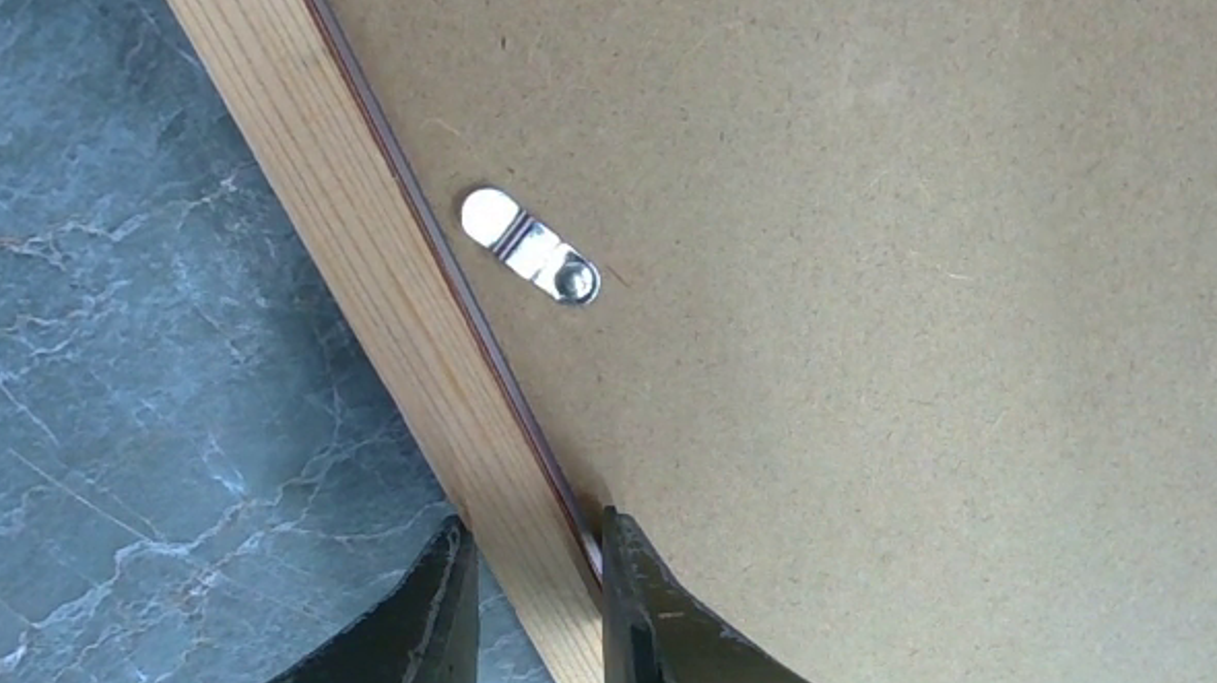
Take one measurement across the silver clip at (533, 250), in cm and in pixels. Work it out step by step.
Real size ≈ 2.5 cm
Opposite edges: (465, 198), (592, 296)
Size in the image = √((592 − 465)² + (296 − 198)²) = 160 px
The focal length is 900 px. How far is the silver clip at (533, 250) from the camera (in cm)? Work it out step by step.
Depth = focal length × real size ÷ size in the image = 900 × 2.5 ÷ 160 = 14.1 cm
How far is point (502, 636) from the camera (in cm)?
9.4
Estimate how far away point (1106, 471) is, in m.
0.164
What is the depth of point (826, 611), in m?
0.171
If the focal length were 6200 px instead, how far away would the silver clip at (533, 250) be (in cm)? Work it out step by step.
Depth = focal length × real size ÷ size in the image = 6200 × 2.5 ÷ 160 = 96.9 cm
